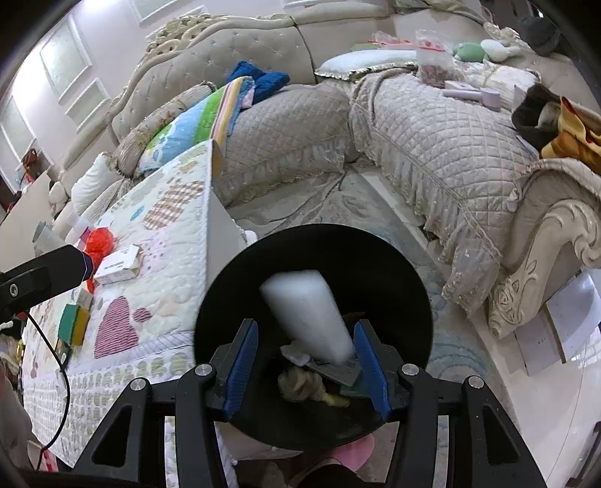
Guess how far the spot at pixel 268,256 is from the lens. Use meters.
Around 0.240 meters.
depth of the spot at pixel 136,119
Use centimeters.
103.0 centimeters, roughly.
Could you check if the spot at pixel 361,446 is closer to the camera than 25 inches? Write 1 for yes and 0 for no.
1
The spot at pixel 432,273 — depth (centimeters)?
The spot at pixel 432,273 sits about 64.8 centimeters away.
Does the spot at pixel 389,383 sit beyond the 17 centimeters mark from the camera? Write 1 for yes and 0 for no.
0
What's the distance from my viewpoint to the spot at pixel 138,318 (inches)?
It's 8.0 inches away.
